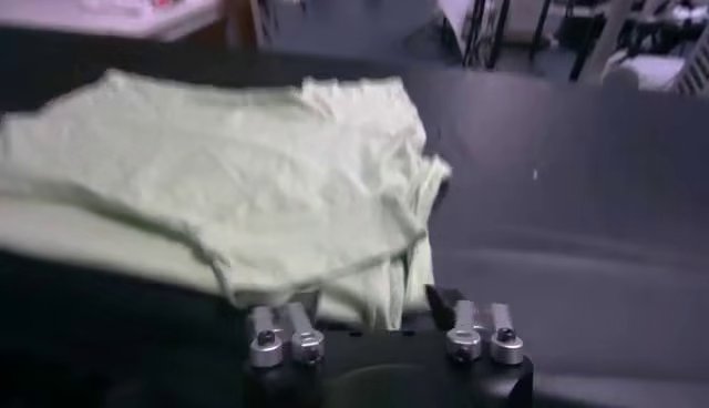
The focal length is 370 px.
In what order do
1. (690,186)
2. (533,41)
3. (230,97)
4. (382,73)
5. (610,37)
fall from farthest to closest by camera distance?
1. (533,41)
2. (610,37)
3. (382,73)
4. (230,97)
5. (690,186)

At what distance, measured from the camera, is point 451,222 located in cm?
37.2

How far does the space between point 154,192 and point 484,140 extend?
0.41m

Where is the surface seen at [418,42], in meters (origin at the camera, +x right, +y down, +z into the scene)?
(0.552, -1.515, 3.287)

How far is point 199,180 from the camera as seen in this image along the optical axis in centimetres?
39.8

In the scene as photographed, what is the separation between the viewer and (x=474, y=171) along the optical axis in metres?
0.44

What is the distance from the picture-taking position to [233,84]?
24.17 inches

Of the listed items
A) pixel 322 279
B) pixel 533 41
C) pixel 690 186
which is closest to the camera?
pixel 322 279

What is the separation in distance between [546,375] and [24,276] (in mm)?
438

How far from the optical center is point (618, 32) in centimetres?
140.4

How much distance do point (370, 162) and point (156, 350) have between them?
0.28 metres

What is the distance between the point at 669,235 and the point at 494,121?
0.25 m

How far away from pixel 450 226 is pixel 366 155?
5.28 inches

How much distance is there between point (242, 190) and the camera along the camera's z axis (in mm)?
385

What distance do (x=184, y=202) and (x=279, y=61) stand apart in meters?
0.43

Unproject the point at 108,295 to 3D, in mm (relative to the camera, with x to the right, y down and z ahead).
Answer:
(-211, 72, 306)

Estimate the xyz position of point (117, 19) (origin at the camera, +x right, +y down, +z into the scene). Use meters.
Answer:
(-0.607, -0.485, 0.917)

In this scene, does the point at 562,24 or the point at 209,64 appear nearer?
the point at 209,64

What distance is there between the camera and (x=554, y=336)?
28.0 centimetres

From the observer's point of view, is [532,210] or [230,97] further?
[230,97]

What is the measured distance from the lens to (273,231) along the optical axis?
0.34m

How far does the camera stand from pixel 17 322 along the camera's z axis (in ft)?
0.94

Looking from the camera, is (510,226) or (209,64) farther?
(209,64)
